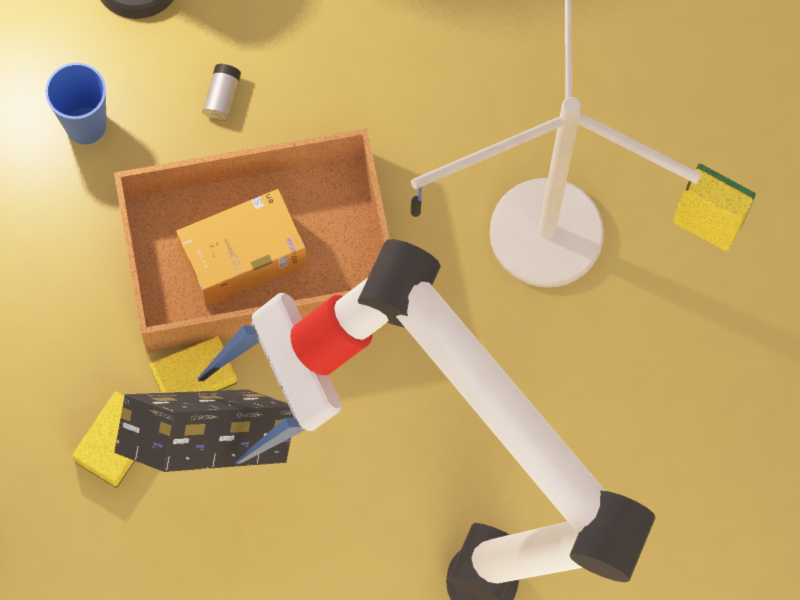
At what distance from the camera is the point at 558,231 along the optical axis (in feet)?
9.693

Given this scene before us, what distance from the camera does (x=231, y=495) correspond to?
112.86 inches

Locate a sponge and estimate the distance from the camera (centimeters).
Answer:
(190,366), 288.7 centimeters

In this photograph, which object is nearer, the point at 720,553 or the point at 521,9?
the point at 720,553

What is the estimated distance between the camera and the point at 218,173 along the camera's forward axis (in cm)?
295.4

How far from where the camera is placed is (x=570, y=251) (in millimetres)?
2947

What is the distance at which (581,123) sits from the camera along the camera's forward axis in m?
2.599

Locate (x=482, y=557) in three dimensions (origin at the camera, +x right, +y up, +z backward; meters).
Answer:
(0.088, -0.276, -2.672)

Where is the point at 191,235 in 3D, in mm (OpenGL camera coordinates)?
(-242, 75, -2890)

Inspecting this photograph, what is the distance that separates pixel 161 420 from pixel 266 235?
398 mm

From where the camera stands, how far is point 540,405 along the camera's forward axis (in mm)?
2903

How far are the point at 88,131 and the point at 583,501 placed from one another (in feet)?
2.880

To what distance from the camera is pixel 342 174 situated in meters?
2.985

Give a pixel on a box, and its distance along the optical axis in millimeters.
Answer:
[242, 247], 2887 millimeters

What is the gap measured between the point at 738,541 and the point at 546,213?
0.435 m

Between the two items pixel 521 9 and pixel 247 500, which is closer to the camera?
pixel 247 500

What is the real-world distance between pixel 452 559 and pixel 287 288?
383mm

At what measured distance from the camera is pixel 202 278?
9.431 feet
